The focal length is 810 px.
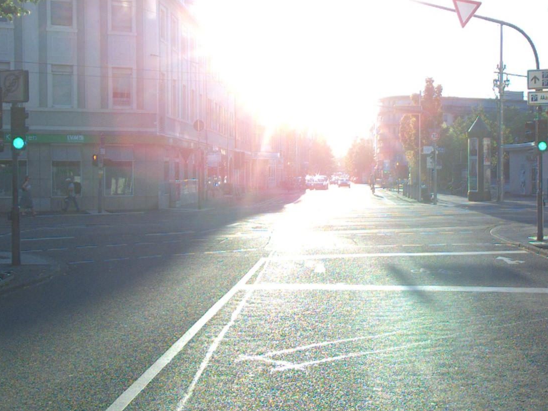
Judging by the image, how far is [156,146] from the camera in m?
43.1

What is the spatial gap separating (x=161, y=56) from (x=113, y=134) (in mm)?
4954

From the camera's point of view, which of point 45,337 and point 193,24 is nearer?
point 45,337

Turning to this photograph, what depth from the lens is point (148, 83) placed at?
42.9 m

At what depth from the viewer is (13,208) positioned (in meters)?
41.0

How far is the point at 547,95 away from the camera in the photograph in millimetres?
20616

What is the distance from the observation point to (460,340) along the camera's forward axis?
7697mm

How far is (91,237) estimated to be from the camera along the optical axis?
23442 mm

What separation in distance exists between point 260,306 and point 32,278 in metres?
5.33

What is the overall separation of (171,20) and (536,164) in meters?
31.5

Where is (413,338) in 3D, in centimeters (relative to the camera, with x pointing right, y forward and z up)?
(137, 793, -125)

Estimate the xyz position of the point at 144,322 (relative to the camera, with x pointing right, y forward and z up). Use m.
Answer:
(-1.44, 9.24, -1.24)

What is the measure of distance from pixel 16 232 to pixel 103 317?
16981 millimetres

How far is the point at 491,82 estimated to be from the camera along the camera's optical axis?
49.5m

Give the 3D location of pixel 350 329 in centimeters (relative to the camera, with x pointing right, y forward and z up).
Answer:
(79, 839, -122)

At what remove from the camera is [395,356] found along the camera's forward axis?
23.2 ft

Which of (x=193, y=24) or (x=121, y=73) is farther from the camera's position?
(x=193, y=24)

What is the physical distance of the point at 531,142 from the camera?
61.8m

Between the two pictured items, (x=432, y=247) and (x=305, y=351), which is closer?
(x=305, y=351)

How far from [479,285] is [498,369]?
540 cm

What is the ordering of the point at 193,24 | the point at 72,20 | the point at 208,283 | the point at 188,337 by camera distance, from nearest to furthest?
the point at 188,337 < the point at 208,283 < the point at 72,20 < the point at 193,24

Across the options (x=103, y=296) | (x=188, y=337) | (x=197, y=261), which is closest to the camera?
(x=188, y=337)

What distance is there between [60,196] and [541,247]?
28.9 m
